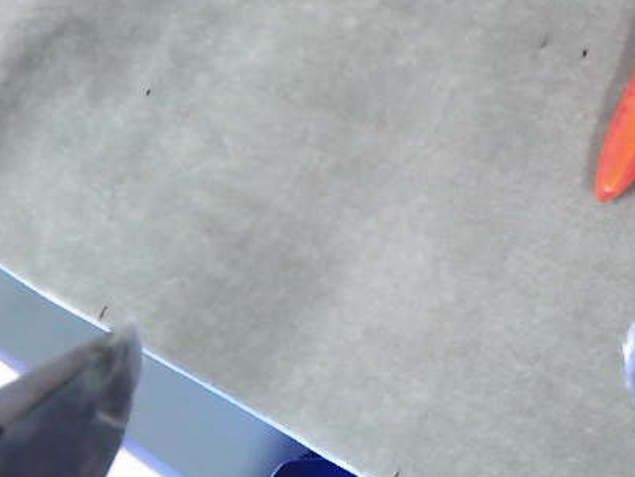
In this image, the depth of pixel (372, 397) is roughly 14.3 in.
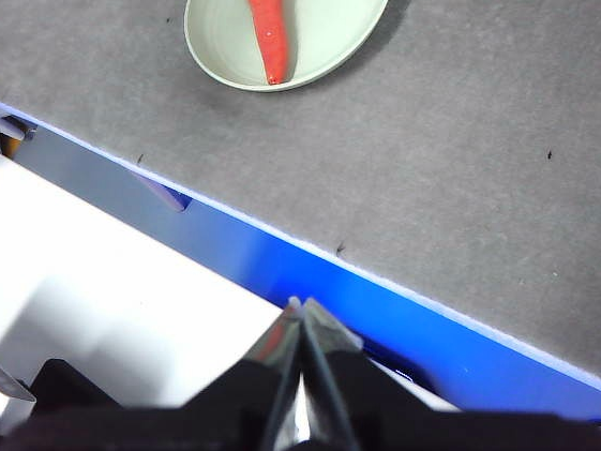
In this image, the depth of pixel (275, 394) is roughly 3.4 in.
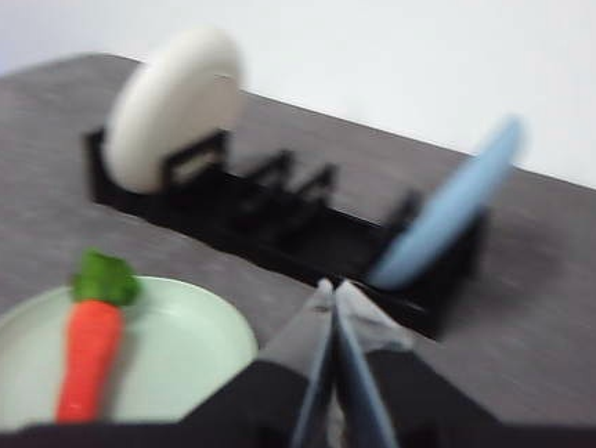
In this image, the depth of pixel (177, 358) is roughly 19.4 in.
